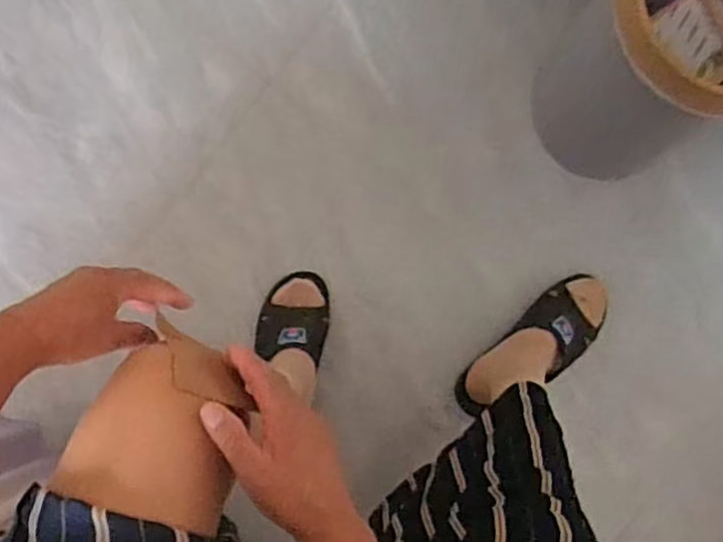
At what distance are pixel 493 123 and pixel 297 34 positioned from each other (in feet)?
0.987

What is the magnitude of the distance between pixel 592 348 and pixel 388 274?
1.009 ft

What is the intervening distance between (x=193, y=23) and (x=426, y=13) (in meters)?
0.324

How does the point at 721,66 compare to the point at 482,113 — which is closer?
the point at 721,66

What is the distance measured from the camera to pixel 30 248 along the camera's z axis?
929mm

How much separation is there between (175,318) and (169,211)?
15.7 cm

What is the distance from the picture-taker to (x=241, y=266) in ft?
3.199

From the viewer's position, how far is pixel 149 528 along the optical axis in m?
0.409

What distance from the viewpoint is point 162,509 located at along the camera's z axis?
41.5cm

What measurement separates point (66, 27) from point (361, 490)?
76.9 centimetres

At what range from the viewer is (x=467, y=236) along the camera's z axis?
38.70 inches

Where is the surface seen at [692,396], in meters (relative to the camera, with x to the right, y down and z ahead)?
(0.464, 0.184, 1.000)

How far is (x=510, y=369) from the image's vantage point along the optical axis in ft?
2.947

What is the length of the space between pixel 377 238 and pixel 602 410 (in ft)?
1.349

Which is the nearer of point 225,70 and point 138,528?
point 138,528

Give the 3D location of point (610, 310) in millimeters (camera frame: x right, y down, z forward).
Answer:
(341, 62, 987)

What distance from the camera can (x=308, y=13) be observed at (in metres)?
1.024

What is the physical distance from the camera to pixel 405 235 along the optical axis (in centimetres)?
98.3

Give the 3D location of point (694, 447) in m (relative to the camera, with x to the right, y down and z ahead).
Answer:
(0.471, 0.257, 0.996)

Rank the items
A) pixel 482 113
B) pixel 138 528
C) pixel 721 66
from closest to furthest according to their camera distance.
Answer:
pixel 138 528, pixel 721 66, pixel 482 113

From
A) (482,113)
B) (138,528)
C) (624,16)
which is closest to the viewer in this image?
(138,528)

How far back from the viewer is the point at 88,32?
985 millimetres

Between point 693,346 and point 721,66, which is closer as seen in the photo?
point 721,66
